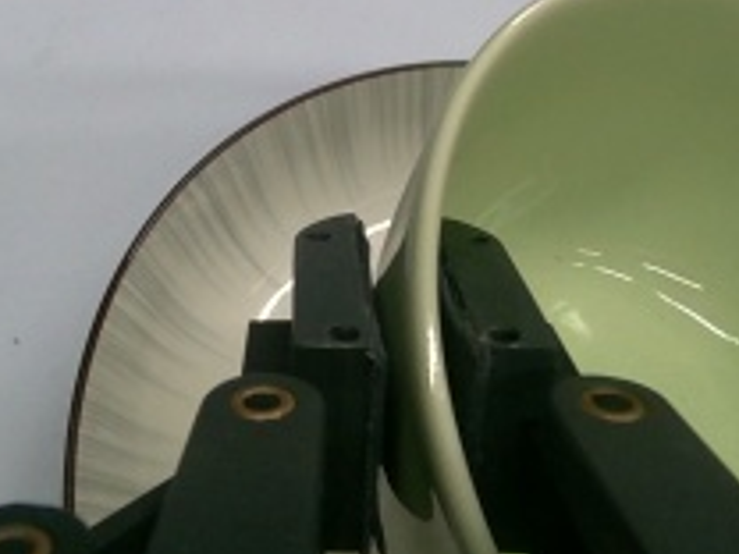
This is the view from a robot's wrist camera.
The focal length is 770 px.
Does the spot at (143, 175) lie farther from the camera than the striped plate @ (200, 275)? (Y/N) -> Y
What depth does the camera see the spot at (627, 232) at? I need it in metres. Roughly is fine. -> 0.15 m
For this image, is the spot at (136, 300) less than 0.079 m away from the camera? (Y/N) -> N
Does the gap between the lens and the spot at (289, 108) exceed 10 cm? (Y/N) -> Y
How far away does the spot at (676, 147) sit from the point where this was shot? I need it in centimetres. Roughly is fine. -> 13 cm
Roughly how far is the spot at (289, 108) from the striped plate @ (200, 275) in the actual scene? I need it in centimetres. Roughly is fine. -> 4 cm
